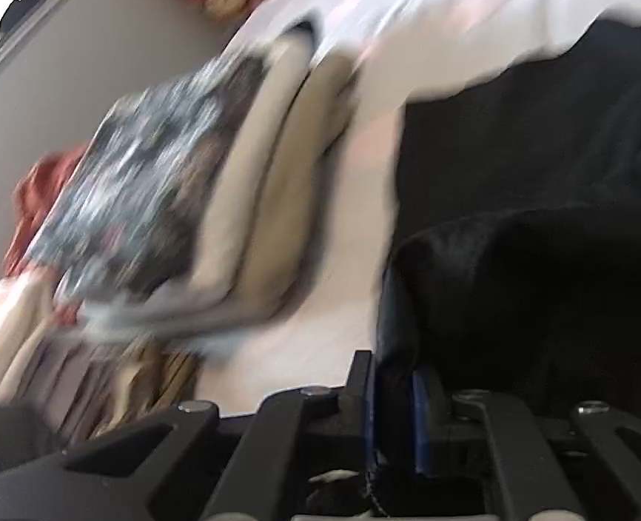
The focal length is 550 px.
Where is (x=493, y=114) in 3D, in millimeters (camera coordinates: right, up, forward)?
(130, 111, 397)

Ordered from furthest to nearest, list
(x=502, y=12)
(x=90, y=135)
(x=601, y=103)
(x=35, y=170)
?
(x=90, y=135) > (x=35, y=170) > (x=502, y=12) > (x=601, y=103)

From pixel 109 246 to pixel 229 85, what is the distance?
0.197 metres

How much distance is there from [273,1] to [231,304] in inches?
36.92

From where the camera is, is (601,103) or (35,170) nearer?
(601,103)

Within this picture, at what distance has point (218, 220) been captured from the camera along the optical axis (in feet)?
1.463

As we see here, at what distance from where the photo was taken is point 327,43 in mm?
737

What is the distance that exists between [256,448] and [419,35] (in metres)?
0.574

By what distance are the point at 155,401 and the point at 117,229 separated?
0.153 metres

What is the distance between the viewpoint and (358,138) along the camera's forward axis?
0.528m

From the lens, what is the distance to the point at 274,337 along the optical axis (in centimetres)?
44.4

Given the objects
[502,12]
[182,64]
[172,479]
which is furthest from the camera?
[182,64]

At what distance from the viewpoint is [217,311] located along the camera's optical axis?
1.460 ft

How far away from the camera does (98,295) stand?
470 millimetres

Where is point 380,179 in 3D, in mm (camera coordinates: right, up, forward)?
(51, 69, 466)

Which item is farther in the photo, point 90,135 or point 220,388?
point 90,135

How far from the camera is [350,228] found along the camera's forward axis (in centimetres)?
45.6

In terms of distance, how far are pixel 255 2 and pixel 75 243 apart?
1787 mm

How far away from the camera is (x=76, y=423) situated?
0.431 meters

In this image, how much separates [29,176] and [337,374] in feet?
1.967

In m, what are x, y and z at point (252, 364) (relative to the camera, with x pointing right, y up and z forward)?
(-0.057, -0.085, 0.446)

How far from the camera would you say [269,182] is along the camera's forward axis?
0.479m

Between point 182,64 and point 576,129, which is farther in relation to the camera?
point 182,64
